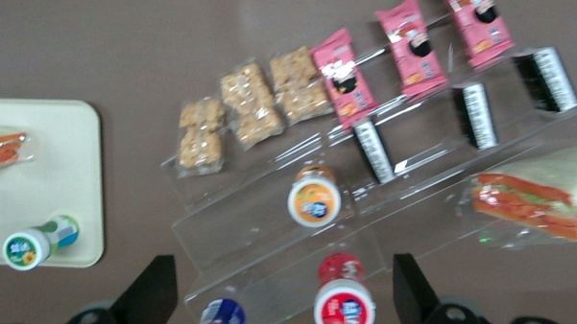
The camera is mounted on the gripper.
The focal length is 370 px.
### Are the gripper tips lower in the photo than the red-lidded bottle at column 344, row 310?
No.

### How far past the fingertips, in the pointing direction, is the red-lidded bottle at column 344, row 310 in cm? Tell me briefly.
Estimated 17.2 centimeters.

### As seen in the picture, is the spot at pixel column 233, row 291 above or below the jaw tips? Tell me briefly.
The spot at pixel column 233, row 291 appears below the jaw tips in the picture.

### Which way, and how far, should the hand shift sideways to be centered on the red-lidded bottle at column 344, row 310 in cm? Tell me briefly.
Maybe 3.9 centimeters right.

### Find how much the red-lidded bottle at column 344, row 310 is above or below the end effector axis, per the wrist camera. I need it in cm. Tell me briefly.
Just 13.7 centimeters down.

